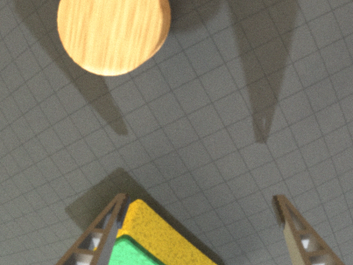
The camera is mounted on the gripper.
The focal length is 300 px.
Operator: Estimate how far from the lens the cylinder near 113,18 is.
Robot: Roughly 12.1 centimetres.
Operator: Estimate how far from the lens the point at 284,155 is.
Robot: Roughly 16.1 centimetres.
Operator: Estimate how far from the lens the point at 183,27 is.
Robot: Roughly 14.1 centimetres.
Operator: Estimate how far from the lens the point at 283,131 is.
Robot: Roughly 15.6 centimetres.
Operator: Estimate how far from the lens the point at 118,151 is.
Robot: Roughly 17.4 centimetres.
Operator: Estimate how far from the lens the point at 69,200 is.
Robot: Roughly 19.6 centimetres.
